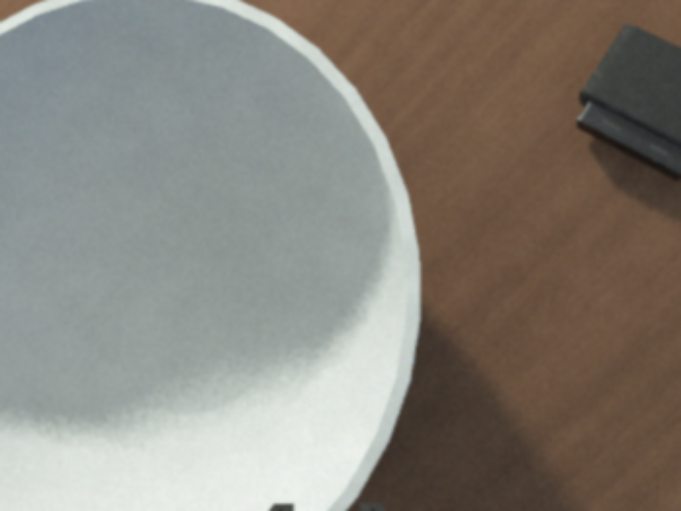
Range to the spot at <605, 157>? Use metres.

0.232 metres.

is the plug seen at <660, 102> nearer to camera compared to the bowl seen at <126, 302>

Yes.

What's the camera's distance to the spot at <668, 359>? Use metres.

0.222 metres.

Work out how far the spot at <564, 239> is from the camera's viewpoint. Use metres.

0.232 metres.

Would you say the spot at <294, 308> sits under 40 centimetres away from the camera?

Yes.

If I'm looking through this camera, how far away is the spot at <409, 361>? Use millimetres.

179 millimetres.

